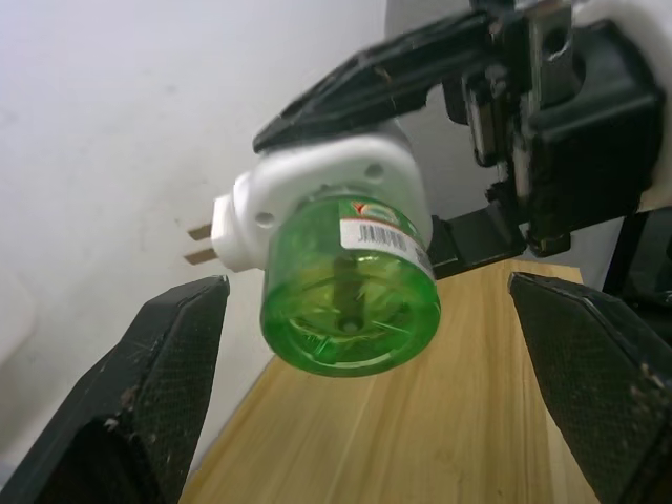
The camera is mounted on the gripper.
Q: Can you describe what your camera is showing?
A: A black robotic gripper holds a white plug-in device with a green bottle attached, above a light wooden surface, with dark gripper fingers in the foreground.
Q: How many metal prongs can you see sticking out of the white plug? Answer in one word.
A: Two
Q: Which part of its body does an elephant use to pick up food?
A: An elephant picks up food with its trunk.
Q: distance between the mosquito repellent heater at [315, 200] and point [471, 376]? No need to be exact. Write numbers in words.
A: Thirty-one centimetres.
Q: The mosquito repellent heater at [315, 200] — depth? No need to be exact. Write numbers in words.
A: Eleven centimetres.
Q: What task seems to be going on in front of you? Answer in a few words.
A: Handing over a plug-in device
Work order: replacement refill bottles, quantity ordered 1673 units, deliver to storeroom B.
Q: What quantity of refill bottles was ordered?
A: 1673 units
